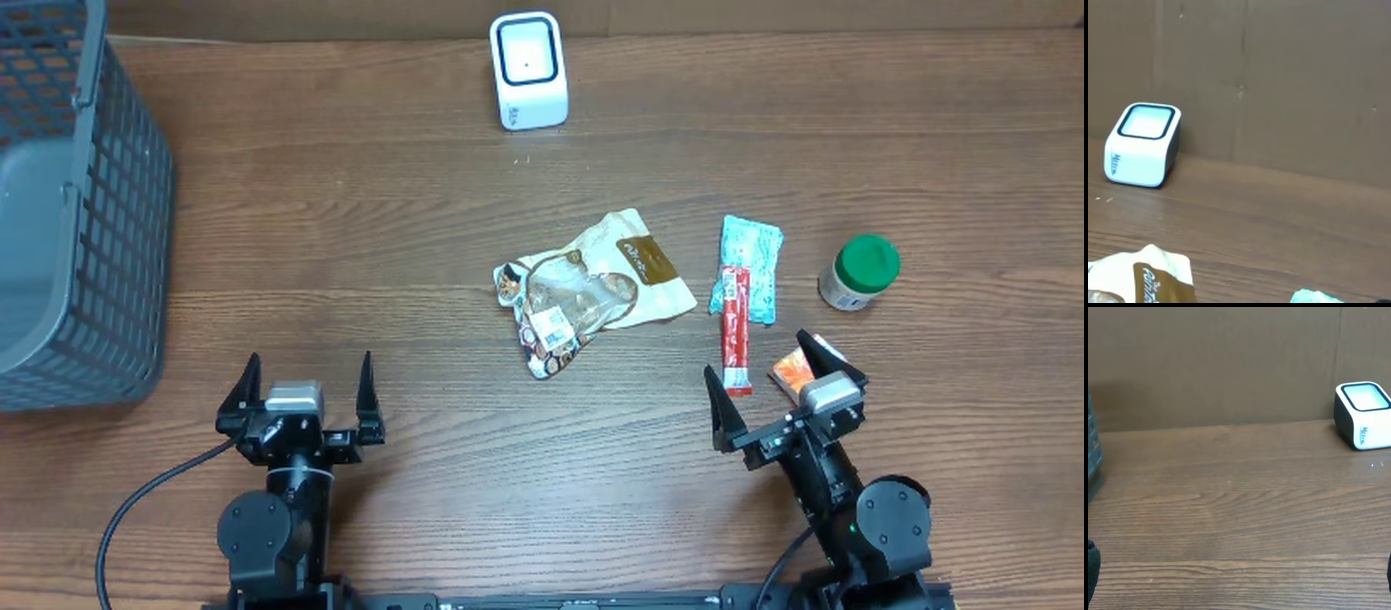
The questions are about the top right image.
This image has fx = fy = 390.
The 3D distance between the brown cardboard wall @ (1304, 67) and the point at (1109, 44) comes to 32.6 cm.
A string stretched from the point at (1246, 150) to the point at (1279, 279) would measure 30.1 cm.
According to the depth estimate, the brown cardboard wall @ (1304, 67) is 59.6 cm from the camera.
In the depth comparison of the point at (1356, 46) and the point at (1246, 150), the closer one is the point at (1356, 46).
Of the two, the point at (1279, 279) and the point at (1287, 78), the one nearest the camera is the point at (1279, 279).
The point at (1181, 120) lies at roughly 67.3 cm from the camera.
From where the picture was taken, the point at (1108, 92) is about 69.0 cm away.
